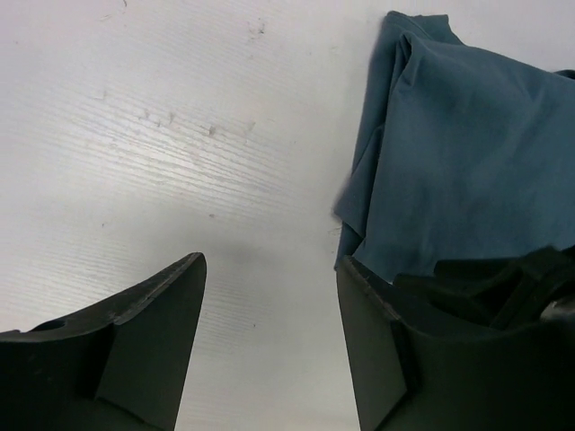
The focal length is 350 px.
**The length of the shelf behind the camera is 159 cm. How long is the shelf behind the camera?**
159 cm

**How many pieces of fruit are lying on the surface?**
There are no pieces of fruit in view.

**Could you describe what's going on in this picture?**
A folded dark blue-grey cloth lies on a pale, wood-grained surface and runs off the right side of the view. Two black gripper fingers reach in from the bottom, and another dark, blurry shape covers part of the cloth at the lower right.

**Can you tell how far the surface at (329, 183) is from the camera in cm? Digits only.**
29

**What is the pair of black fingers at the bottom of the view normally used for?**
They are normally used for gripping and picking up objects.

**Tell me if the blue cloth at (467, 162) is nearer to the camera than 20 centimetres. Write 1 for yes and 0 for no.**
0

